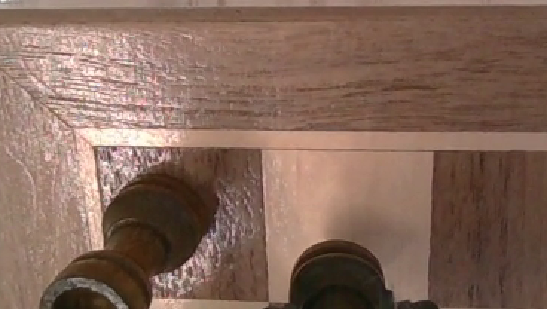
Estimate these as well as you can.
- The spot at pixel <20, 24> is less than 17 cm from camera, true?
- yes
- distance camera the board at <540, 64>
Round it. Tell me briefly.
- Around 10 cm.
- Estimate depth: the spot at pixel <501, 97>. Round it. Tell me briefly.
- Looks like 10 cm.
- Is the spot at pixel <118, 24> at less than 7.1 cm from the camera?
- no
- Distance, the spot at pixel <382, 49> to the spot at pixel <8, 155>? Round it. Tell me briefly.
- Just about 7 cm.
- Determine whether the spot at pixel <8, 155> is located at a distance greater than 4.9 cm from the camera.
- yes
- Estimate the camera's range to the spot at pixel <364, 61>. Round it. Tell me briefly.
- 10 cm or so.
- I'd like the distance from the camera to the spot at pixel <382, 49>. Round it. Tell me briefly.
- About 10 cm from the camera.
